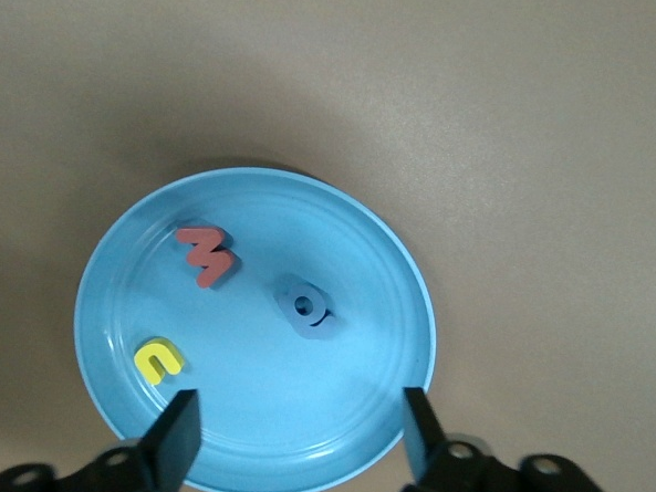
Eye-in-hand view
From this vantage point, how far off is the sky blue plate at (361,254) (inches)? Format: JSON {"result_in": 9.3}
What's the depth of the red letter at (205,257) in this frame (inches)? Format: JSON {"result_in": 9.3}
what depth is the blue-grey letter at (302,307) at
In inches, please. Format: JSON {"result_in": 9.7}
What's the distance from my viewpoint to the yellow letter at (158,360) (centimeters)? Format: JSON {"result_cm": 25.4}
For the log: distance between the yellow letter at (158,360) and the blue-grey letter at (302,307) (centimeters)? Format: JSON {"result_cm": 9.2}
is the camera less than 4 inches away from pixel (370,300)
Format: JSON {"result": false}
